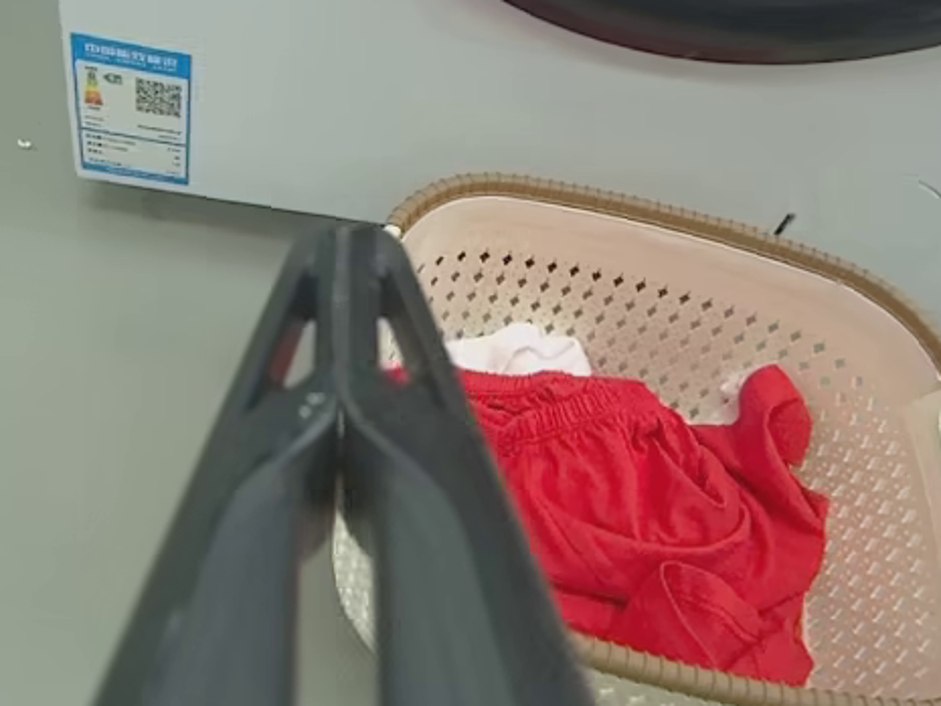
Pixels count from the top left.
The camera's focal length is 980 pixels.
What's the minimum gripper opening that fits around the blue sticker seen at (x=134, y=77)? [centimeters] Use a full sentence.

To fit around the blue sticker seen at (x=134, y=77), the fingers should spread 6.9 cm.

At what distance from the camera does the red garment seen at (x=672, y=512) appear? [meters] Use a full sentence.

The distance from the camera to the red garment seen at (x=672, y=512) is 0.469 m.

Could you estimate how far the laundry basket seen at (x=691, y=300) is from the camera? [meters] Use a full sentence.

The laundry basket seen at (x=691, y=300) lies at roughly 0.529 m from the camera.

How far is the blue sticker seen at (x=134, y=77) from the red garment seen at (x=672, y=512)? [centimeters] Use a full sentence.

Measured in 3D, the distance from the blue sticker seen at (x=134, y=77) to the red garment seen at (x=672, y=512) is 36.5 cm.

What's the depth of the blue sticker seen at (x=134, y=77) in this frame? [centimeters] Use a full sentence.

The estimated depth of the blue sticker seen at (x=134, y=77) from the camera is 55.7 cm.

